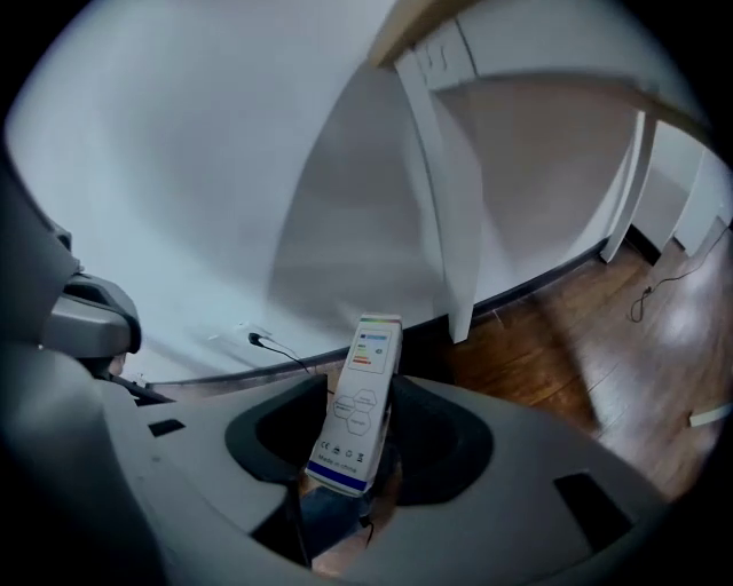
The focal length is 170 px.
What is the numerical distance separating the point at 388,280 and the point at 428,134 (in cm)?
29.9

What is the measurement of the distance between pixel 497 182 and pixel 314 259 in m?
0.384

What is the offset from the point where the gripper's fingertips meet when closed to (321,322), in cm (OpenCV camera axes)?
(-12.0, 4.3, 39.3)

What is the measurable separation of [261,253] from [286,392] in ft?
1.020

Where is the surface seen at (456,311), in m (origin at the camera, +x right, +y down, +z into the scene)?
(0.234, 0.056, 0.404)

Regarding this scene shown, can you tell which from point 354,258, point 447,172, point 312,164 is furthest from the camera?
point 354,258

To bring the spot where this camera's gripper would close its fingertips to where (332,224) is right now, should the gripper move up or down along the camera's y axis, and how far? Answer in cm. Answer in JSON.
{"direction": "up", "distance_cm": 16.6}

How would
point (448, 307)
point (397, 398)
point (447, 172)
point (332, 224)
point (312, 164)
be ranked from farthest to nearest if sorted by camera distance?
point (448, 307), point (332, 224), point (312, 164), point (447, 172), point (397, 398)

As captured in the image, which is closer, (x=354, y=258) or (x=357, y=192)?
(x=357, y=192)

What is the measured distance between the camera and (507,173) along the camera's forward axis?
226 millimetres

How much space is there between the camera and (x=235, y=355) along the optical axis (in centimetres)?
62.7

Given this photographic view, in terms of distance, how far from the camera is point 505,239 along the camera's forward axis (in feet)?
1.119

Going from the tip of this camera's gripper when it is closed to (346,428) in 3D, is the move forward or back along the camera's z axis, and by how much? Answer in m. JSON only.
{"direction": "back", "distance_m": 0.023}

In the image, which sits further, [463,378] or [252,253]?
[463,378]

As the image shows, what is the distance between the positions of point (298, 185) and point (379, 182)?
125 millimetres

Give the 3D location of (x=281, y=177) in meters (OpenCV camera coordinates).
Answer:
(-0.123, -0.167, 0.216)

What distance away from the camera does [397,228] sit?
305mm

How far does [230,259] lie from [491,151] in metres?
0.526

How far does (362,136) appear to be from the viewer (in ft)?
0.622

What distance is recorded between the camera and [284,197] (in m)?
0.239

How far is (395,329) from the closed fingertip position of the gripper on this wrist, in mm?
39

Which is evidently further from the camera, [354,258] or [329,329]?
[329,329]

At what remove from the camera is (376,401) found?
88 mm

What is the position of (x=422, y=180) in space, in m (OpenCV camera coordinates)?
(0.093, -0.176, 0.241)

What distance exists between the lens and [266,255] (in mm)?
311

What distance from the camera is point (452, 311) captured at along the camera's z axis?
432mm

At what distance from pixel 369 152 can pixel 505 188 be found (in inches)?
10.58
